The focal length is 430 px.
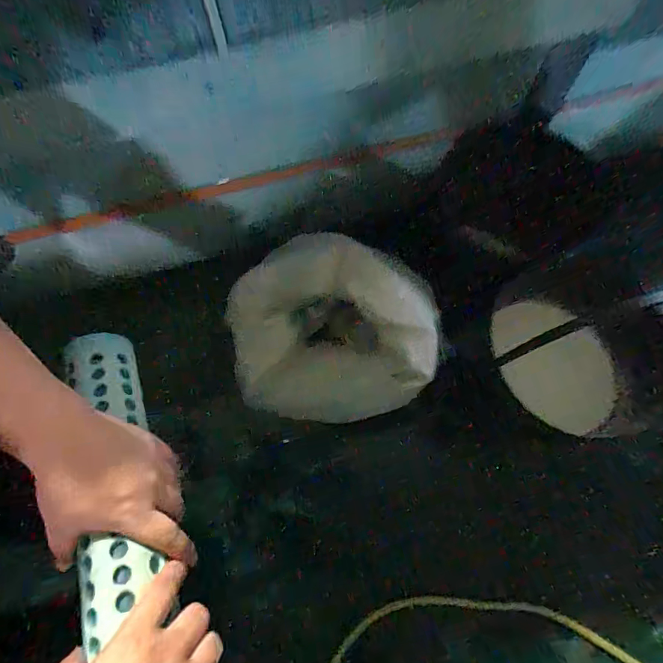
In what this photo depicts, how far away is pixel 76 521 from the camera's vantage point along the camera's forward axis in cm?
34.0

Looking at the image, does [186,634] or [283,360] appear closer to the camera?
[186,634]

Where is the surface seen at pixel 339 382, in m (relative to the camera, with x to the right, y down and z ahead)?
(0.014, 0.089, 0.742)

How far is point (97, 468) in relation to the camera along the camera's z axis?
0.340 metres

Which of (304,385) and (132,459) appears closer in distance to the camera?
(132,459)

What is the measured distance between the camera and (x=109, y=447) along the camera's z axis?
351mm

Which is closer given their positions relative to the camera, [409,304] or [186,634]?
[186,634]

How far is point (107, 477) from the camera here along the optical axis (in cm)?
34.3

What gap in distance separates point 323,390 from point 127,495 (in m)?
0.429

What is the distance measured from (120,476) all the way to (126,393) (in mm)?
117

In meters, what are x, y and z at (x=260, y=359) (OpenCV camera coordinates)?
(-0.125, 0.050, 0.753)

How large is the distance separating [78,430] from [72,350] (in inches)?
5.61

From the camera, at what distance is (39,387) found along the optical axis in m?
0.312

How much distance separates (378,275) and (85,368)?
1.348 feet

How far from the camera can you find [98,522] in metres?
0.345

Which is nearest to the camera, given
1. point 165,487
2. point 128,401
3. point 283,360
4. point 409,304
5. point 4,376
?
point 4,376

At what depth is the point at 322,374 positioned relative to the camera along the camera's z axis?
2.453 ft

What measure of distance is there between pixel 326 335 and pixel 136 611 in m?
0.481

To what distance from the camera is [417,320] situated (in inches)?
26.81

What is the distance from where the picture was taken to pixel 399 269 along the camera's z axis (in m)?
0.648

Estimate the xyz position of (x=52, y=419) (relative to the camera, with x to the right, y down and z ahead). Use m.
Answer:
(-0.208, 0.066, 0.318)

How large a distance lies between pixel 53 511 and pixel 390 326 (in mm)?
505

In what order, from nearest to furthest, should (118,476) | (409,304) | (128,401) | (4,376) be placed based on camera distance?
1. (4,376)
2. (118,476)
3. (128,401)
4. (409,304)
